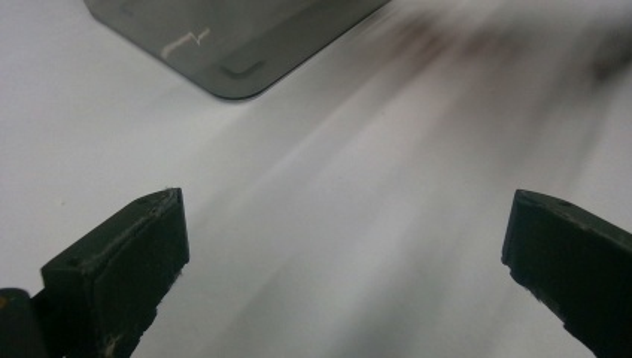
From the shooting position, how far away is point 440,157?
163mm

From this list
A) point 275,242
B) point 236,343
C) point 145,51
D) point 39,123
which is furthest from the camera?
point 145,51

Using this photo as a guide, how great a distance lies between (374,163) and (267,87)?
0.260 feet

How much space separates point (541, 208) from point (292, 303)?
0.287 ft

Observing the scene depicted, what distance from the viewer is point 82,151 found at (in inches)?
6.29

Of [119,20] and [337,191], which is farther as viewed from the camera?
[119,20]

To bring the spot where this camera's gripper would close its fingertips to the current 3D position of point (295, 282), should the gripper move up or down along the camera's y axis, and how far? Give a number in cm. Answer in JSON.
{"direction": "down", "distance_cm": 3.4}

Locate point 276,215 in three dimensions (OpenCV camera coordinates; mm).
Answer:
(-17, 16, 142)

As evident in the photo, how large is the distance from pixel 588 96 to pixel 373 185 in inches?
6.02

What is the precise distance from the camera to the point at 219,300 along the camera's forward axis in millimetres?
121

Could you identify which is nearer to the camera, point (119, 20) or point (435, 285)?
point (435, 285)

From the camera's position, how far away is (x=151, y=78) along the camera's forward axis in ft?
0.63

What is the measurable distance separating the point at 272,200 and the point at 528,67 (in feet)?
0.62

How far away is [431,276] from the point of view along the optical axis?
128 millimetres

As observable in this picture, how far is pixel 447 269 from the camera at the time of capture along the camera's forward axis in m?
0.13

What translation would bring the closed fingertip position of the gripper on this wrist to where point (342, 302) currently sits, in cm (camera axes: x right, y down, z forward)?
(0.0, 4.0, 1.0)

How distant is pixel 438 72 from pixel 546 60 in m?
0.08

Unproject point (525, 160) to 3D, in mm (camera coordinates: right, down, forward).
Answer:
(108, -9, 163)

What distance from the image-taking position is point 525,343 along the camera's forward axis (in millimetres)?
115

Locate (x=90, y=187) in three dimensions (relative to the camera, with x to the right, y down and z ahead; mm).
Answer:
(-104, 4, 148)

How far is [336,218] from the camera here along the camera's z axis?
0.14 metres

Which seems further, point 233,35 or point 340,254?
point 233,35

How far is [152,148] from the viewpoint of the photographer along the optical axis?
162mm

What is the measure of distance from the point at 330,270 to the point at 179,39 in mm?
182

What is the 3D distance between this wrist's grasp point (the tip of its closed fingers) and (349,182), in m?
0.04

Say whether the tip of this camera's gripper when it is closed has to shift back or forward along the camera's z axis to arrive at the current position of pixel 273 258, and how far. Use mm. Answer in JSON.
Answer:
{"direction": "forward", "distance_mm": 19}

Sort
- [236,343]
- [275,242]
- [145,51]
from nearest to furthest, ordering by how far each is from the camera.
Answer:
[236,343] < [275,242] < [145,51]
